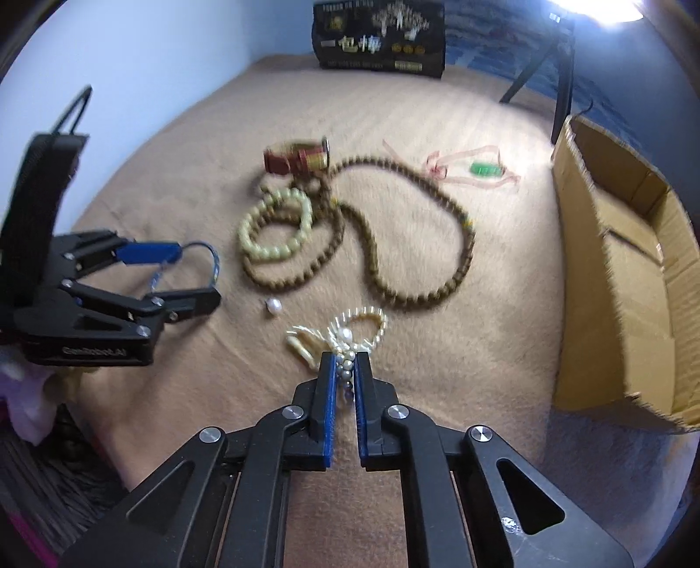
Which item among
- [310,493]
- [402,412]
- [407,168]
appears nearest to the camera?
[402,412]

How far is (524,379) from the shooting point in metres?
0.122

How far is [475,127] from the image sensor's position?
0.239 m

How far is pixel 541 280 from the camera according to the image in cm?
14.6

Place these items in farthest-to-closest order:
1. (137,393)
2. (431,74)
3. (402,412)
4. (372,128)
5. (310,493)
(431,74)
(372,128)
(137,393)
(310,493)
(402,412)

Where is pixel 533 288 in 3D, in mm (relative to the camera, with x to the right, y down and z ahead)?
(123, -1, 145)

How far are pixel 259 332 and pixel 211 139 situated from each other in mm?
305

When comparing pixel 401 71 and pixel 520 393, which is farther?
pixel 401 71

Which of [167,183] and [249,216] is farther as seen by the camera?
[167,183]

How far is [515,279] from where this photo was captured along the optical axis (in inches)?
5.90

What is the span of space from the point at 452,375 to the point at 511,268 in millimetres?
84

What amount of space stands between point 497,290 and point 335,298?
102mm

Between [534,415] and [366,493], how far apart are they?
0.331 feet

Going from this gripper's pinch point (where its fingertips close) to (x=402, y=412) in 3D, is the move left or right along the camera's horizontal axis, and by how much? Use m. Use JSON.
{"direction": "right", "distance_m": 0.017}

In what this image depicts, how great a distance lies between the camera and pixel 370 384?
3.78 inches

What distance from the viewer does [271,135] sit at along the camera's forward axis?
0.888ft

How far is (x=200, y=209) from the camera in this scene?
22.4 centimetres

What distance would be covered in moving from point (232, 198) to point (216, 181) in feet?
0.147

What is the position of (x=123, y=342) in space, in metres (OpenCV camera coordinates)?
(-0.101, 0.024, 0.090)

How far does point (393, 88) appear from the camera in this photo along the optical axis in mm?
308

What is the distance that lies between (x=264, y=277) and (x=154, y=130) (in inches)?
19.87

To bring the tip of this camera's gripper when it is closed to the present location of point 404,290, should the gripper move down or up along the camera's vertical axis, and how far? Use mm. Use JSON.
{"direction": "up", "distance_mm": 36}

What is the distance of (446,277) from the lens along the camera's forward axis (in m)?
0.158

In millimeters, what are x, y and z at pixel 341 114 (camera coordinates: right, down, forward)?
(-3, -211, 274)

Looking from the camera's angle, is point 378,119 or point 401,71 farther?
point 401,71

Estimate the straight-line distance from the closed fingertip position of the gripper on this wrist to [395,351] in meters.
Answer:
0.030

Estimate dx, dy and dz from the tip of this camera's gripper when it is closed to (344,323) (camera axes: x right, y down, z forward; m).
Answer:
(-0.001, -0.018, 0.024)
